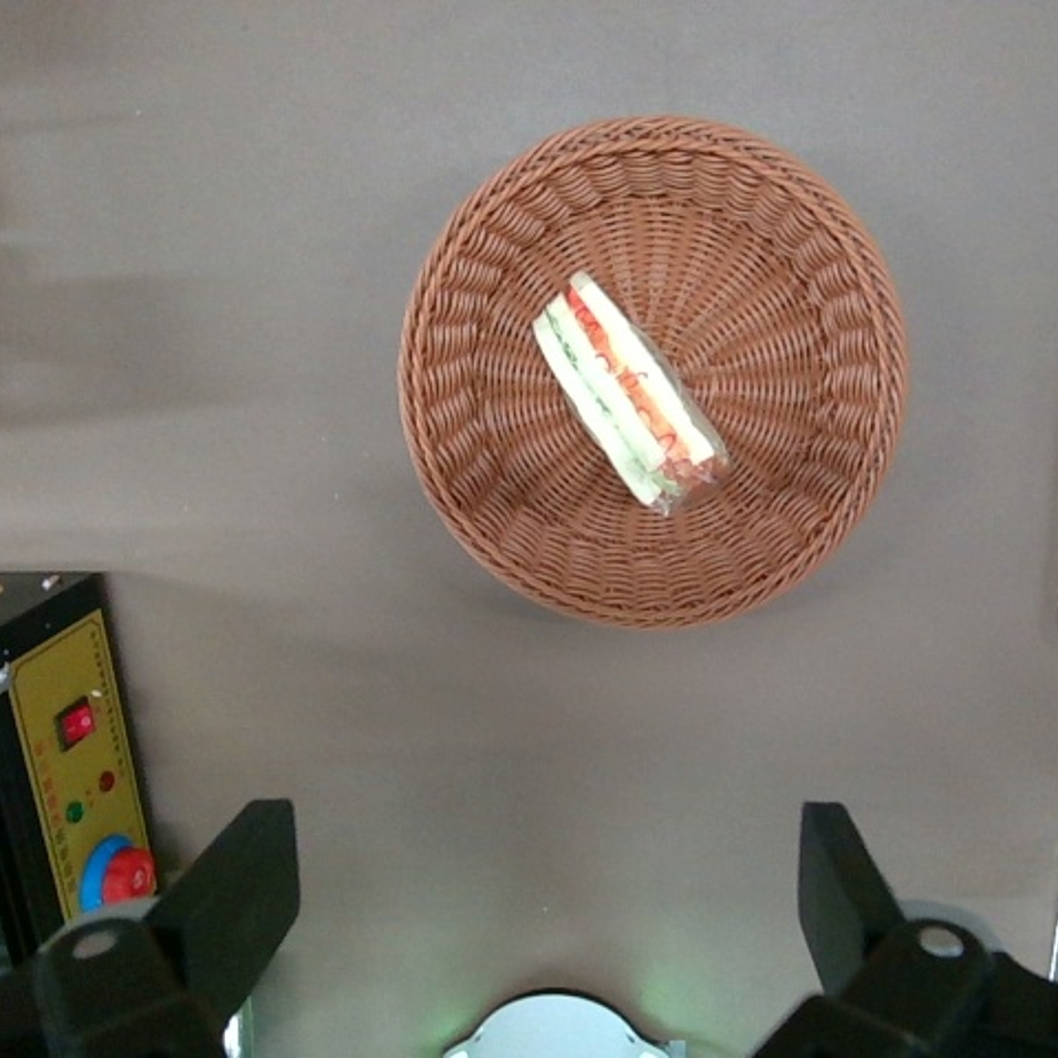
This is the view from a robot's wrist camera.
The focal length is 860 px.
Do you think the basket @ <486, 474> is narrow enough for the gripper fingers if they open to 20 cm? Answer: No
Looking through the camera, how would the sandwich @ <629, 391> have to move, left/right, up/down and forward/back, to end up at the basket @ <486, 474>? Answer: 9.0 cm to the left, 3.8 cm down, 8.8 cm forward
